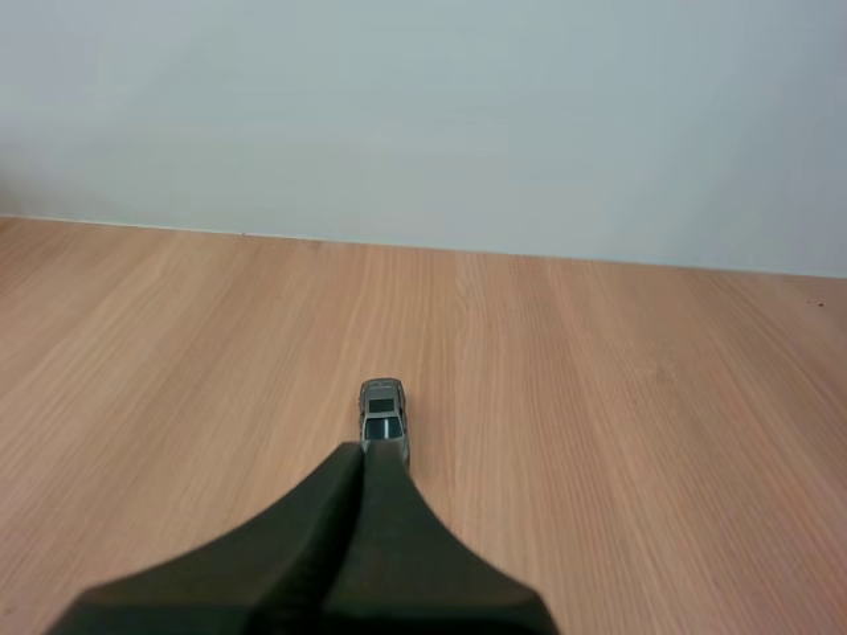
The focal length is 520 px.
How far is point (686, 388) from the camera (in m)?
0.344
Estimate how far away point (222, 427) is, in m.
0.290
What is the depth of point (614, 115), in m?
0.413
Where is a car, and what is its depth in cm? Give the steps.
Location: (384, 422)
Edge pixels: (361, 423), (407, 422)
Span in the image = √((407 - 361)² + (423 - 422)²) = 46 px
True span ≈ 2.5 cm
Distance from the camera = focal length × true span / span in the image = 520 × 2.5 / 46 = 28.3 cm
